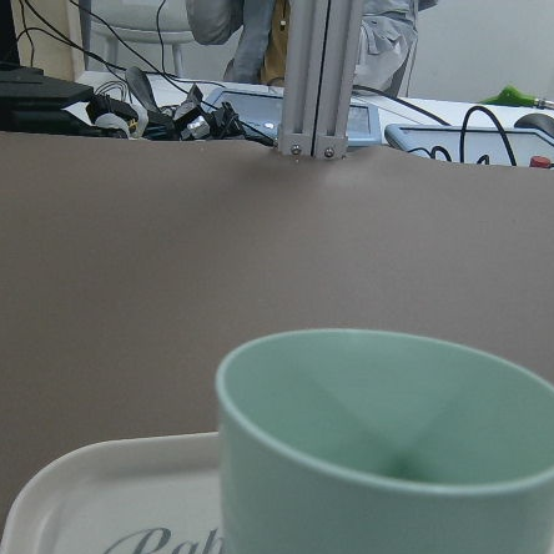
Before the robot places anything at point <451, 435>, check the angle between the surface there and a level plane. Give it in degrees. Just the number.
64
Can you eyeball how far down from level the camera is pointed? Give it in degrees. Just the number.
31
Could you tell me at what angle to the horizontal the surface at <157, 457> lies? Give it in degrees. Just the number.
57
